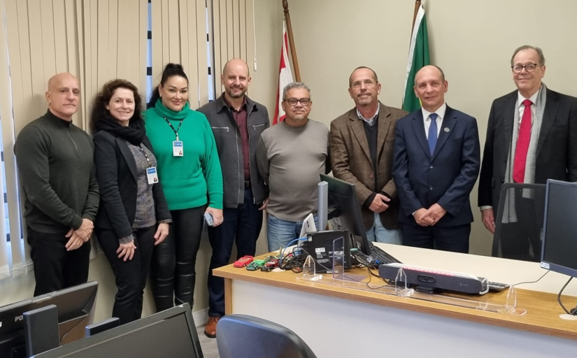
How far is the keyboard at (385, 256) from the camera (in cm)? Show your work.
Opposite edges: (369, 242), (400, 263)
Real span ≈ 17.2 cm
Span in the image = √((400 − 369)² + (263 − 242)²) = 37 px
Focal length ≈ 510 px
Depth = focal length × real span / span in the image = 510 × 17.2 / 37 = 237.1 cm
